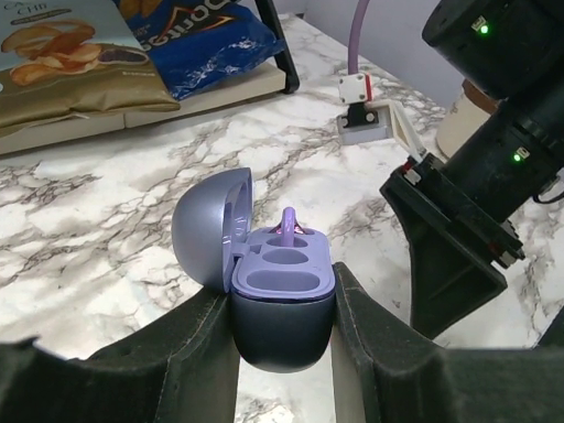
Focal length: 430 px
[request] Is the camera closer to point (149,51) than to the lavender-blue charging case at pixel (278,301)?
[reply] No.
[request] How much distance lies between point (322,339) and point (556,329), point to point in mm?
[reply] It comes to 394 mm.
[request] If I drew a straight line from the lavender-blue charging case at pixel (278,301) to point (511,288), how long would it be in mm?
[reply] Best guess: 404 mm.
[request] How far is point (511,288) from where the picture was taken in mm?
[reply] Point (511,288) sits about 424 mm away.
[request] Can you estimate how far point (26,150) is from point (149,51) in mm?
[reply] Close to 183 mm.
[request] Which is nearer to us in this shot, point (465,268) or point (308,35)?
[reply] Point (465,268) is closer.
[request] Guess how far point (322,339) is from the lens. [mm]
[reply] I'd estimate 107 mm.
[request] For the log: distance between point (308,35) and point (465,268) in mm?
[reply] Around 672 mm.
